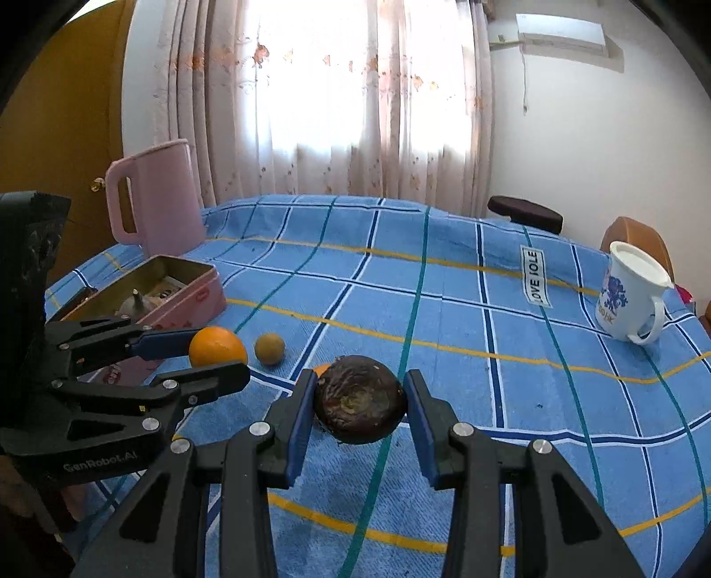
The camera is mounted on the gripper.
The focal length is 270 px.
1. Looking at the picture, what's the actual width of the dark brown round fruit at x=360, y=406?
1: 19 millimeters
2: 27 millimeters
3: 37 millimeters
3
2. How far is the pink jug at x=156, y=202 from me, looking through this camera?
1: 203 millimeters
2: 624 millimeters
3: 355 millimeters
4: 115 millimeters
3
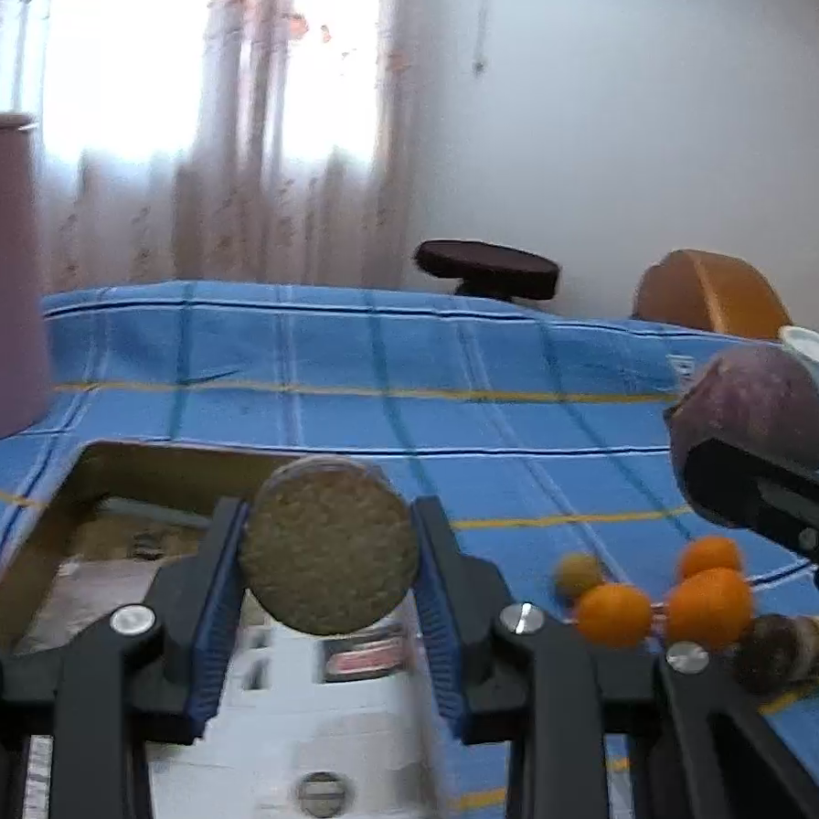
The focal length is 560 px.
3. Looking at the picture, what's the actual width of the cut fruit slice at x=331, y=558?
1: 19 millimeters
2: 33 millimeters
3: 59 millimeters
4: 103 millimeters
2
4. How far is the round purple fruit at x=751, y=402 from me, looking through this camera?
1: 105 millimeters
2: 45 millimeters
3: 161 millimeters
4: 69 millimeters
1
